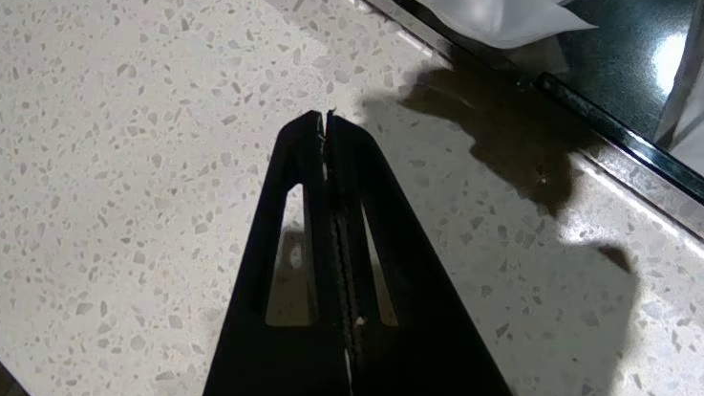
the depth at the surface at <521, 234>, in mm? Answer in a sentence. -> Relative to the camera, the surface at <521, 234> sits at a depth of 199 mm.
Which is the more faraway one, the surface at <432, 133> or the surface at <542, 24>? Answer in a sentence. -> Given the surface at <432, 133> and the surface at <542, 24>, the farther one from the lens is the surface at <432, 133>.
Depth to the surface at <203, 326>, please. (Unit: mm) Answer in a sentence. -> Seen from the camera, the surface at <203, 326> lies at a depth of 220 mm.
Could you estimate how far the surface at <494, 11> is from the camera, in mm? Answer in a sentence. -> In camera coordinates, the surface at <494, 11> has a depth of 156 mm.
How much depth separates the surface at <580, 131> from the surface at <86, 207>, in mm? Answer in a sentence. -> From the viewpoint, the surface at <86, 207> is farther than the surface at <580, 131> by approximately 68 mm.
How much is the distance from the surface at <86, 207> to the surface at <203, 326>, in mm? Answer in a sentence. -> The straight-line distance between the surface at <86, 207> and the surface at <203, 326> is 67 mm.
